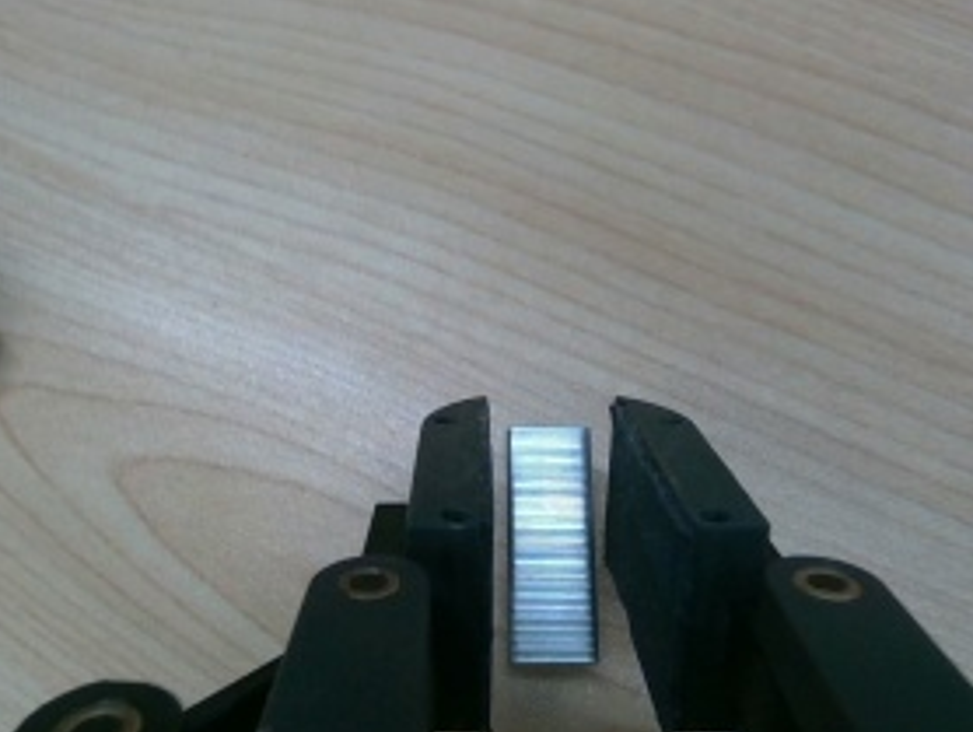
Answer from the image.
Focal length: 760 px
### Tell me the distance from the viewpoint to the metal staple channel near 554,639. (in cm) No need to be exact.
10 cm.

### What size is the metal staple channel near 554,639 along its longest edge in cm? No need to be exact.
3 cm.

### How far should the jaws open to grab the metal staple channel near 554,639 in cm? No need to be exact.
1 cm.

